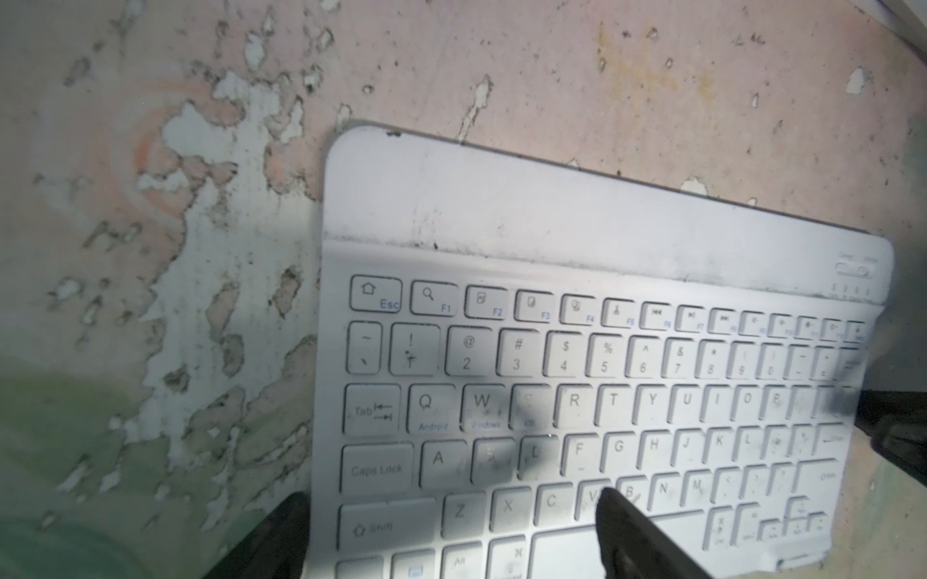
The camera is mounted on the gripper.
In which direction and by how much should the end effector translate sideways to align with the white keyboard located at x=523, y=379?
0.9 inches to the right
wrist view, fingers at the white keyboard, up or down?
up
What's the approach-axis offset to the white keyboard from the fingertips?
about 0.9 inches
